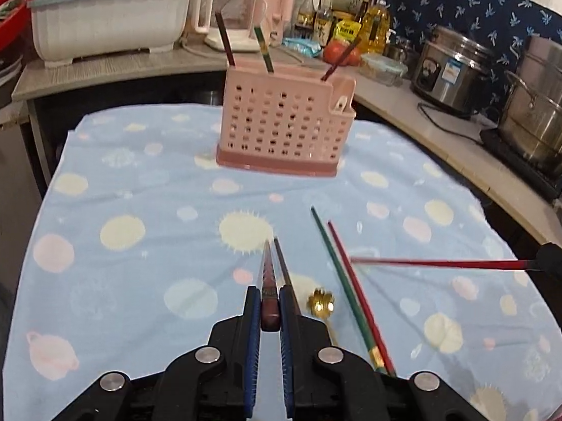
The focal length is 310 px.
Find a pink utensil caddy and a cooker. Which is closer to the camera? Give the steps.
Pink utensil caddy: at (287, 128), depth: about 41.3 cm
Cooker: at (451, 73), depth: about 76.2 cm
Comparison: 41.3 < 76.2
Closer to the camera: pink utensil caddy
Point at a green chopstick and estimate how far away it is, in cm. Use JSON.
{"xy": [349, 288], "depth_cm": 30.9}
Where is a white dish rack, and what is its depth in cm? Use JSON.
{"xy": [107, 19], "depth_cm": 52.8}
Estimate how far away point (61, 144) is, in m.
0.72
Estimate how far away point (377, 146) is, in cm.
59.6
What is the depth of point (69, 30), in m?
0.49
